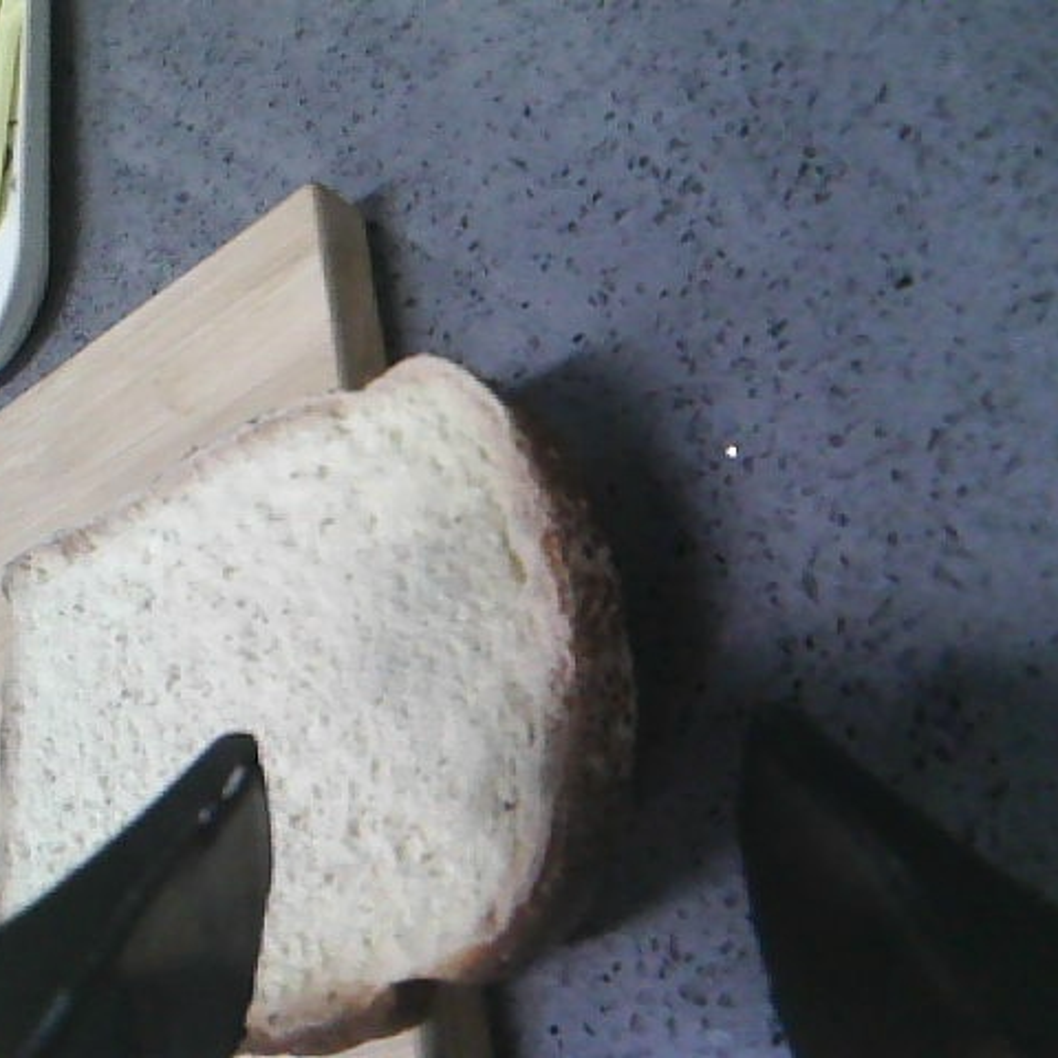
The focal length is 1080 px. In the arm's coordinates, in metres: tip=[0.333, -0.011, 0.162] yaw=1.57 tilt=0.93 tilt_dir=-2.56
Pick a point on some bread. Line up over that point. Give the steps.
Bread: pixel (369, 583)
Spot straight below the gripper: (751, 832)
Gap right in the picture ≈ -0.045 m
Gap up in the picture ≈ 0.039 m
Picture right, in the arm's axes = (cos(yaw), sin(yaw)) = (cos(1.57), sin(1.57)) = (0.001, 1.000)
Picture up, in the arm's axes = (-sin(yaw), cos(yaw)) = (-1.000, 0.001)
Move = gap right × picture right + gap up × picture up = -0.045 × (0.001, 1.000) + 0.039 × (-1.000, 0.001) = (-0.039, -0.045) m
New position = tip + move = (0.333, -0.011) + (-0.039, -0.045) = (0.294, -0.056) m
Distance to move = √((-0.039)² + (-0.045)²) = 0.060 m
Already lined up (within 0.02 m)? 0.060 ≥ 0.02, so no
